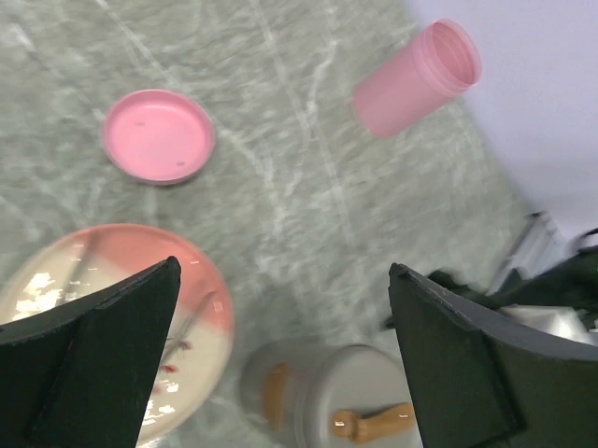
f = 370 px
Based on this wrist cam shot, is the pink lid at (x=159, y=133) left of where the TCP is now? yep
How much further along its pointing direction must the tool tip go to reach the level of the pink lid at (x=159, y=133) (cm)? 26.2 cm
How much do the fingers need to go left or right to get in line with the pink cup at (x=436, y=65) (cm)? right: 17.9 cm
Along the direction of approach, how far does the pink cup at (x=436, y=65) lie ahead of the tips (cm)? 37.5 cm
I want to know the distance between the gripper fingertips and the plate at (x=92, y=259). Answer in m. 0.280 m
